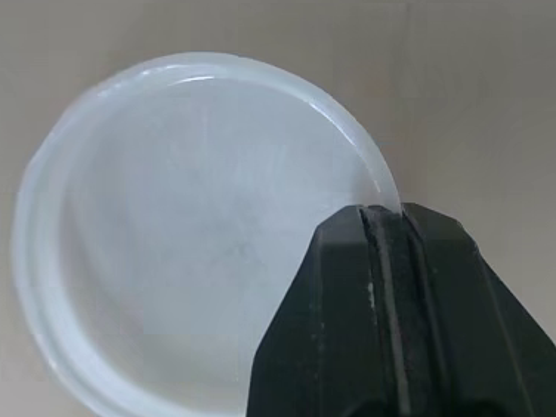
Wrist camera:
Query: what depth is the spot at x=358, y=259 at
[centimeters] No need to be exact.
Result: 7 cm
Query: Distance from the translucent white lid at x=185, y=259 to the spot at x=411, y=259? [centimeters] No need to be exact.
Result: 5 cm
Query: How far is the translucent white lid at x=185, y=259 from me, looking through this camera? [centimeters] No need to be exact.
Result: 11 cm
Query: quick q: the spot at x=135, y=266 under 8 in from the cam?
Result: yep
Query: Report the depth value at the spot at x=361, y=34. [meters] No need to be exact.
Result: 0.11 m
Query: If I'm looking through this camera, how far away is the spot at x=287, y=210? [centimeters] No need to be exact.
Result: 11 cm
